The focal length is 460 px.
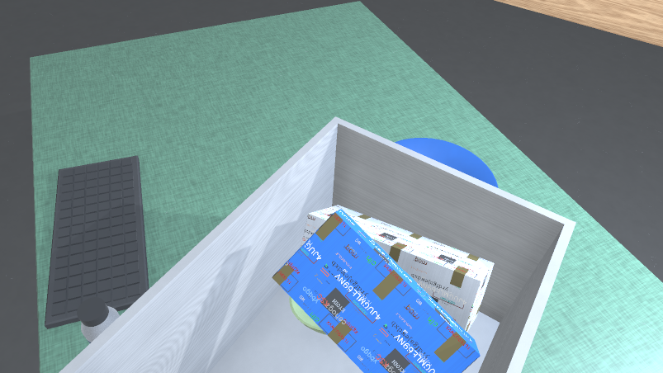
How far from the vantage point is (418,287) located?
1.505 feet

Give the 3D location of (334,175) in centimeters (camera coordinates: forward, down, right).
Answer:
(64.7, -1.6, 0.5)

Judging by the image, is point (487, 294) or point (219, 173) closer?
point (487, 294)

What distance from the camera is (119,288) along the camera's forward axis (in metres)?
0.637

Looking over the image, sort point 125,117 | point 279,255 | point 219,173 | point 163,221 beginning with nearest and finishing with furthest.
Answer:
point 279,255 < point 163,221 < point 219,173 < point 125,117

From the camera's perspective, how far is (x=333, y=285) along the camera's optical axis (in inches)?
17.66

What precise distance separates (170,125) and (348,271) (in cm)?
59.8

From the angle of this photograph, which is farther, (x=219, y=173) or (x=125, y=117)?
(x=125, y=117)

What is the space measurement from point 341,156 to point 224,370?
310 mm

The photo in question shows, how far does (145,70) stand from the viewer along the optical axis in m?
1.027

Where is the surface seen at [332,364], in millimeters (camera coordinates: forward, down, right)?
(589, 227, 1)

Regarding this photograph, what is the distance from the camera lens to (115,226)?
0.709m

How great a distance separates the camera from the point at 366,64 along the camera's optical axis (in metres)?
1.083

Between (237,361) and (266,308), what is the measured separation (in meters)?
0.081

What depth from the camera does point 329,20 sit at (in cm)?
122.5

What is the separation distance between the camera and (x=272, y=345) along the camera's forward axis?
0.603 m

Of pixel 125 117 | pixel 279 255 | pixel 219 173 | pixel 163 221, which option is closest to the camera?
pixel 279 255

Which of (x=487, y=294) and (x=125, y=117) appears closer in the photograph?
(x=487, y=294)

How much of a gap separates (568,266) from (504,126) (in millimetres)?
1628

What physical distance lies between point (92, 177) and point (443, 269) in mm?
608

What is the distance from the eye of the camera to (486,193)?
515 millimetres

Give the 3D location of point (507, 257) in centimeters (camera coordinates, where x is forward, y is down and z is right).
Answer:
(55.8, 8.6, 21.2)

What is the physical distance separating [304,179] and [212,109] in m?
0.455
